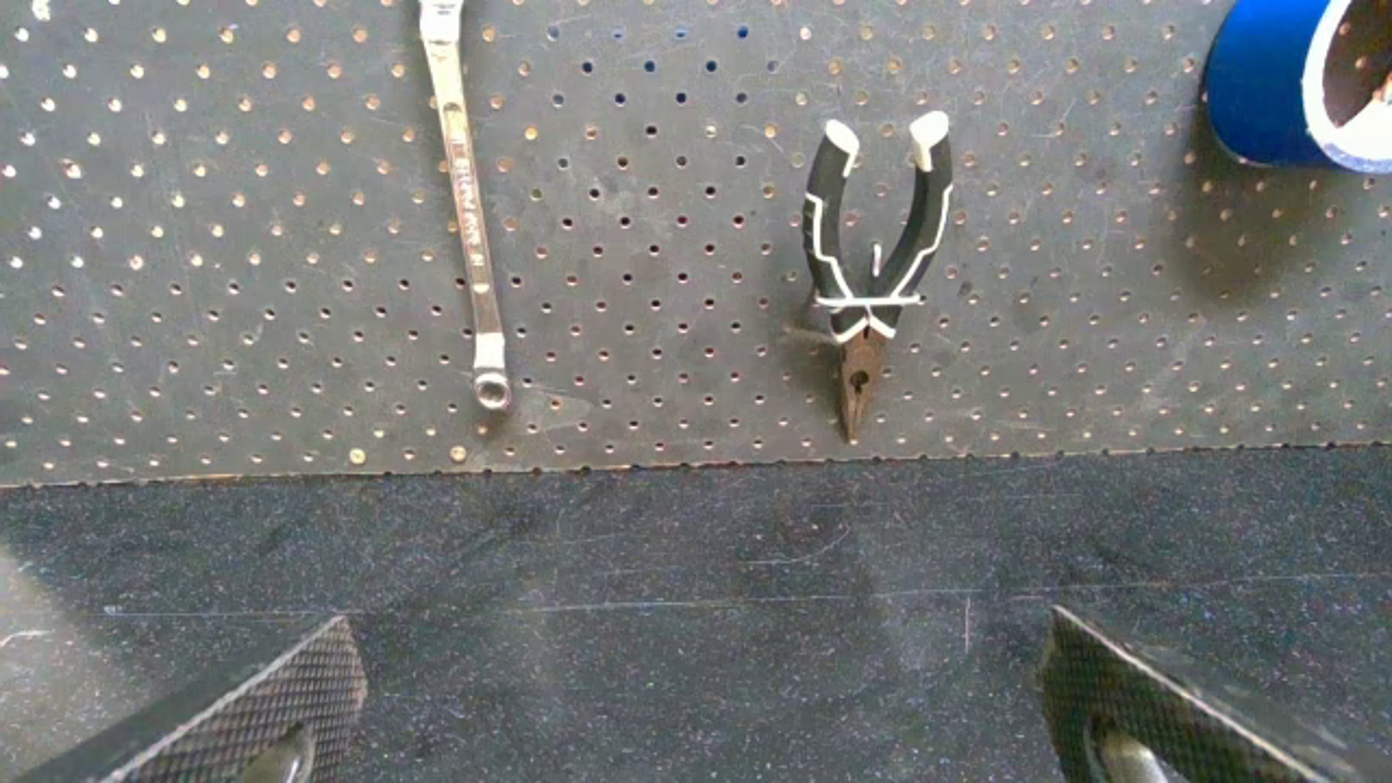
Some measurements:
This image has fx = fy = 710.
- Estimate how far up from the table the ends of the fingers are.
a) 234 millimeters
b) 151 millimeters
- b
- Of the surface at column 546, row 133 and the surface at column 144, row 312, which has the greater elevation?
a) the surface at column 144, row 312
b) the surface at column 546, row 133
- b
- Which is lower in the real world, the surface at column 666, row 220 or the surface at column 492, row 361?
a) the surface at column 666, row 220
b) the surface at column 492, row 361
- b
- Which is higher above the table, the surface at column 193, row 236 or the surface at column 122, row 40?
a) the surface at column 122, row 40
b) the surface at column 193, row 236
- a
